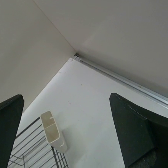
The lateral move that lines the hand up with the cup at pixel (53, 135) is 5.6 centimetres to the left.
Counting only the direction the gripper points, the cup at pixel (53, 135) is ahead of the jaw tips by 10.0 centimetres.
